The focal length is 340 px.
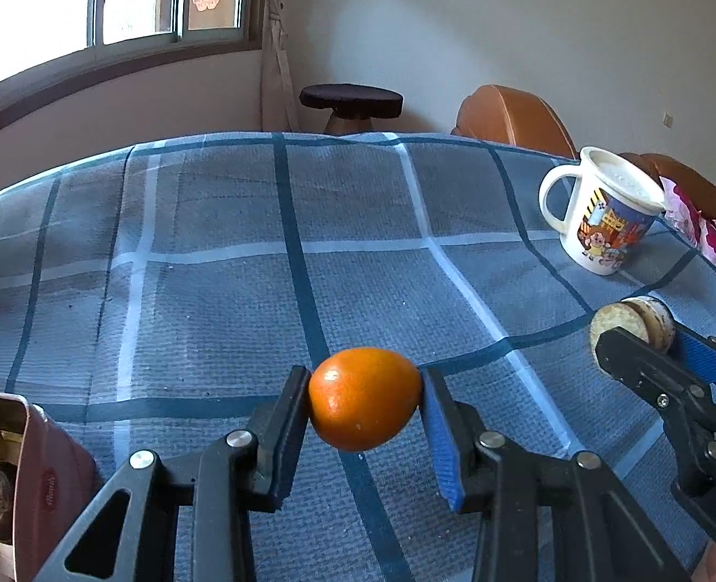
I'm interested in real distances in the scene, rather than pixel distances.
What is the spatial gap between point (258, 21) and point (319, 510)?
2.383m

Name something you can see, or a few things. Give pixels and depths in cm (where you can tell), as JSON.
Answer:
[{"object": "orange", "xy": [364, 398], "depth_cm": 9.7}, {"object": "box", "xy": [40, 464]}, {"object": "checked tablecloth", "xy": [228, 251], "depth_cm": 20.8}]

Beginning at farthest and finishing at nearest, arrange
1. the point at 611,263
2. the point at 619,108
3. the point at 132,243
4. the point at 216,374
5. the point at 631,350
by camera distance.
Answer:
1. the point at 619,108
2. the point at 611,263
3. the point at 132,243
4. the point at 216,374
5. the point at 631,350

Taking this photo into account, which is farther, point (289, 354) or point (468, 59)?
point (468, 59)

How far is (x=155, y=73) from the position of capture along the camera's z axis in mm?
1018

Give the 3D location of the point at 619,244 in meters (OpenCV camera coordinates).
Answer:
(0.234, -0.041, 0.230)

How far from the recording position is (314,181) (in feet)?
0.810

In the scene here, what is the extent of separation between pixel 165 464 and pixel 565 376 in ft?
0.667

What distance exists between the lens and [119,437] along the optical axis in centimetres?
11.6

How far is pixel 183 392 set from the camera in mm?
140

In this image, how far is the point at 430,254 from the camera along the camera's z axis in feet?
0.796

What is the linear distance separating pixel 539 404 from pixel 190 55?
182.8 centimetres

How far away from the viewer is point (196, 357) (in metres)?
0.156

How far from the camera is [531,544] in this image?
42 millimetres

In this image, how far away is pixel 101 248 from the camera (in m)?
0.189

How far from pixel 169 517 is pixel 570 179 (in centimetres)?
39.6

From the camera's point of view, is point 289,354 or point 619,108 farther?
point 619,108

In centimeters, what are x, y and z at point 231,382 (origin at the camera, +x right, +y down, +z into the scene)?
(-6.2, 4.4, 15.1)
